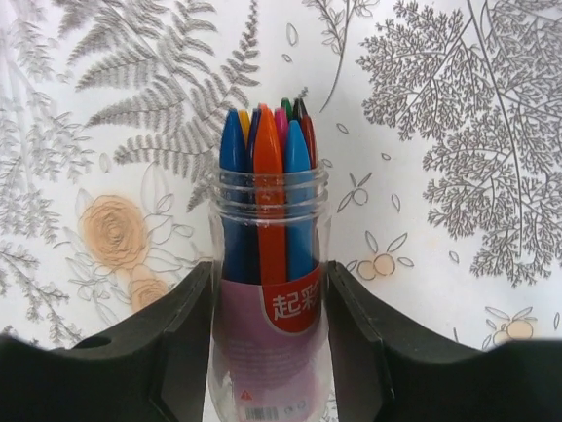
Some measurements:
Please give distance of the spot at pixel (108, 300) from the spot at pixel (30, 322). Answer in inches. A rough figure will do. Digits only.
2

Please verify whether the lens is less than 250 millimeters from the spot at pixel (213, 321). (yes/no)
Yes.

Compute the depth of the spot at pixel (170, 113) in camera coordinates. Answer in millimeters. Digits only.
178

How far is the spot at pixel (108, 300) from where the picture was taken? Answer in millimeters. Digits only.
204

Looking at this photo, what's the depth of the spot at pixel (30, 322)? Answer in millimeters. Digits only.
221

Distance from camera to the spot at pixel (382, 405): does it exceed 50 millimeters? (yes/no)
Yes.

